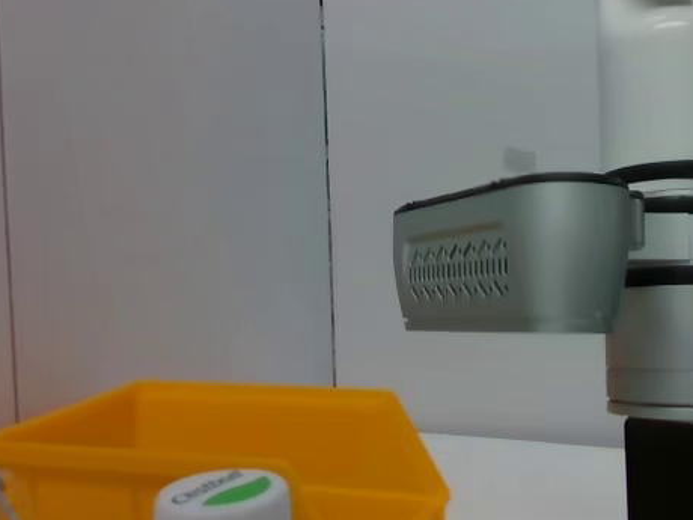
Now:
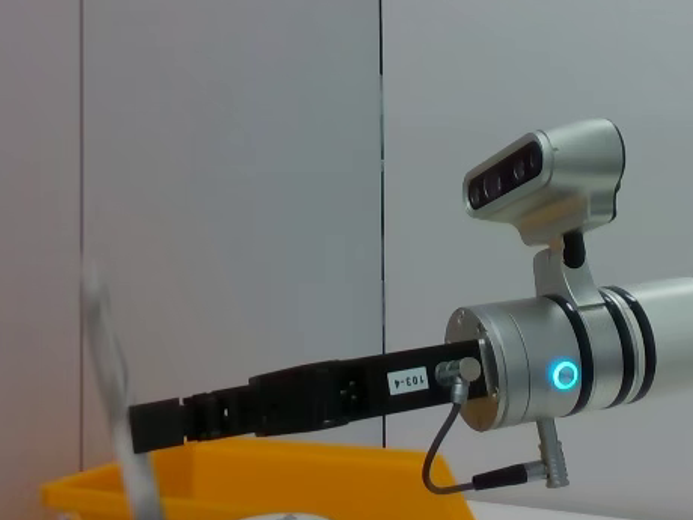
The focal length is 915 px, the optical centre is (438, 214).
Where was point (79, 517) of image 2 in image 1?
[12, 474]
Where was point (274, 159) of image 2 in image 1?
[210, 91]
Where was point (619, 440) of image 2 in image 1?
[571, 369]
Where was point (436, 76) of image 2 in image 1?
[378, 2]
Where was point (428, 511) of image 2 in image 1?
[382, 448]
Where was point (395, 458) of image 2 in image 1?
[347, 398]
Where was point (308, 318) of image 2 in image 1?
[252, 257]
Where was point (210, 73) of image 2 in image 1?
[136, 0]
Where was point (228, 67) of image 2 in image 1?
out of view
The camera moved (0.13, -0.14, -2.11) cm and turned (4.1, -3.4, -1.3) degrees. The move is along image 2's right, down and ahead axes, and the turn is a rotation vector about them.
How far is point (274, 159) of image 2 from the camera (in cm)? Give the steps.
In image 1: (210, 91)
Lens distortion: small
With the camera's turn undone = (210, 91) rotated by (-4.1, 3.4, 1.3) degrees = (270, 154)
Parallax in y = 154 - 159 = -5 px, too small to triangulate
Depth by eye ~ 78.1 cm
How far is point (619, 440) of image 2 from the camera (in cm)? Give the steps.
In image 1: (571, 369)
Lens distortion: small
With the camera's turn undone = (571, 369) rotated by (-4.1, 3.4, 1.3) degrees = (625, 443)
Parallax in x = 625 - 619 = 6 px, too small to triangulate
Depth by eye ~ 86.6 cm
